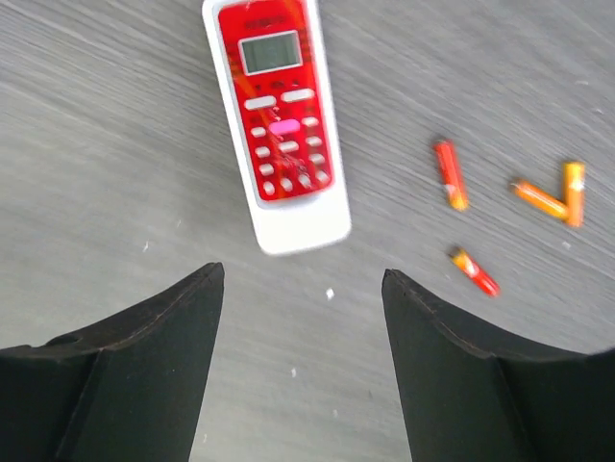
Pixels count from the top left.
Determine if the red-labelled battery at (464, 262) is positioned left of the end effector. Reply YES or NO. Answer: NO
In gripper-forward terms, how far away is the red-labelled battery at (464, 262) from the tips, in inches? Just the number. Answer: 2.2
